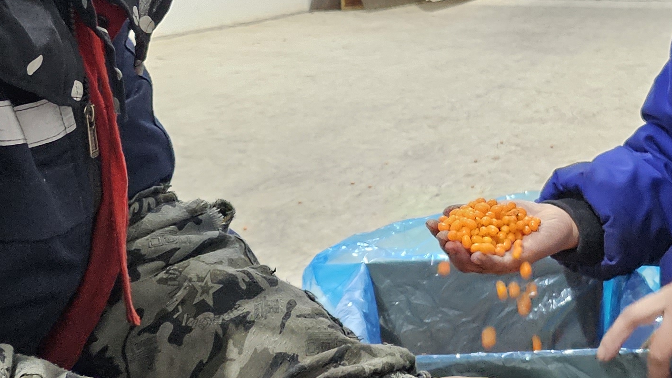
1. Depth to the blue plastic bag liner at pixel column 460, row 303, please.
About 159.8cm from the camera.
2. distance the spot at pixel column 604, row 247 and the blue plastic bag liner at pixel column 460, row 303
I'd say 20.7cm.
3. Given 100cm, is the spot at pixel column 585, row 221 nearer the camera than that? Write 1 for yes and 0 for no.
0
